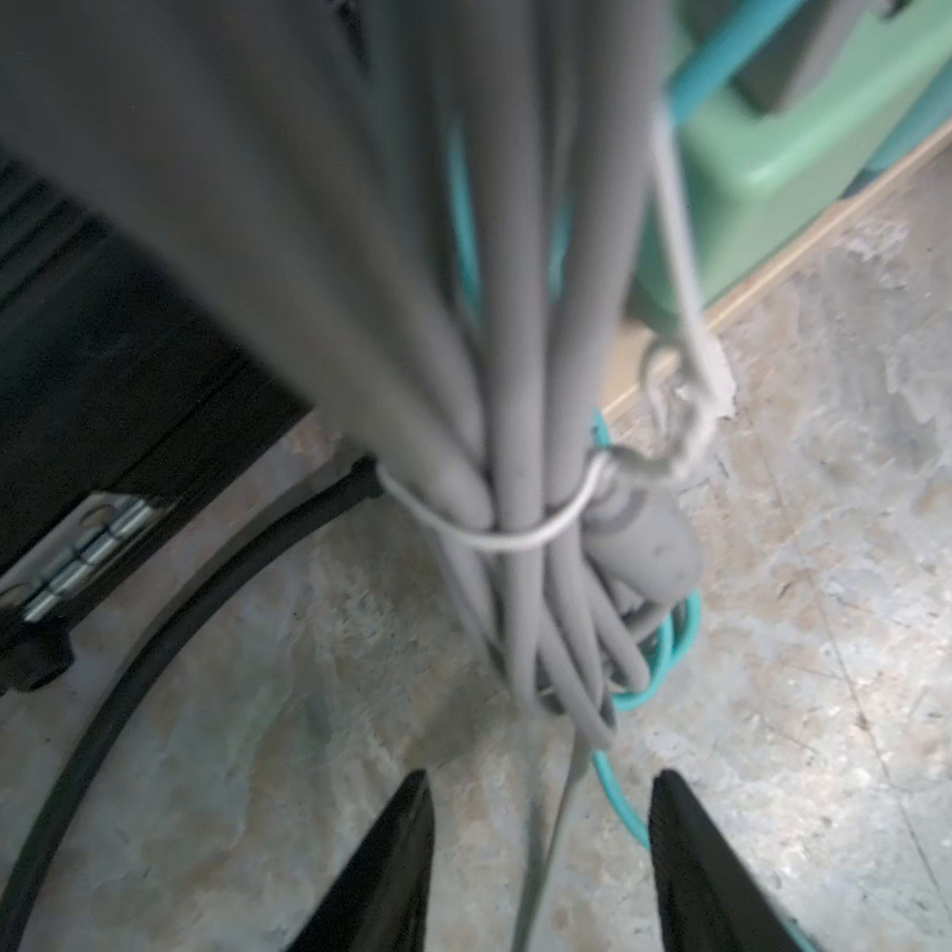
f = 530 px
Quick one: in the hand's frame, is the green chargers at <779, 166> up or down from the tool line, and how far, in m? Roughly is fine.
0.09 m up.
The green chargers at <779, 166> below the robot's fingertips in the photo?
No.
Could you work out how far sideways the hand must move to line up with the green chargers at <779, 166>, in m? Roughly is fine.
0.03 m to the right.
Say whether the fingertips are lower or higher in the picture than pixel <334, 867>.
Higher.
